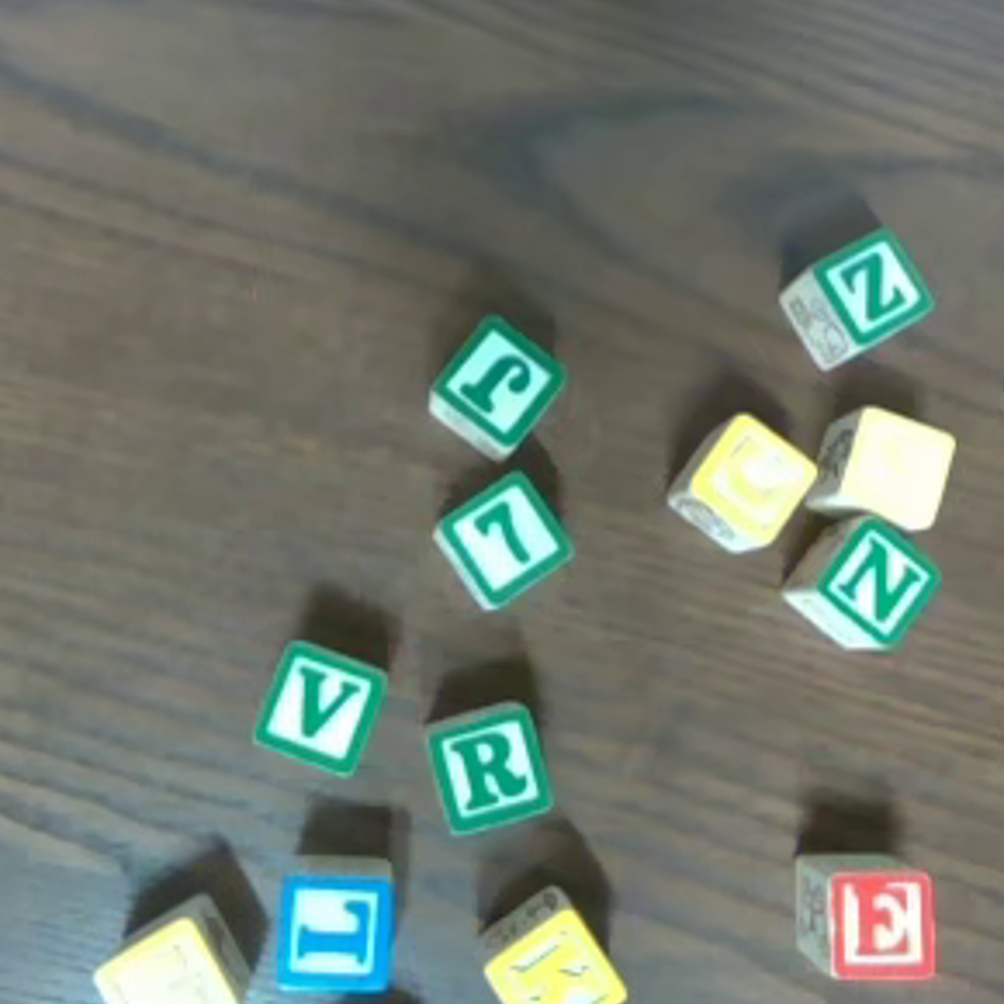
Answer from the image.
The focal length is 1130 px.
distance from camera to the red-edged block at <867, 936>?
Estimated at 32.0 centimeters.
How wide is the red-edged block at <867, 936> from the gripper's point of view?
Approximately 3.8 centimeters.
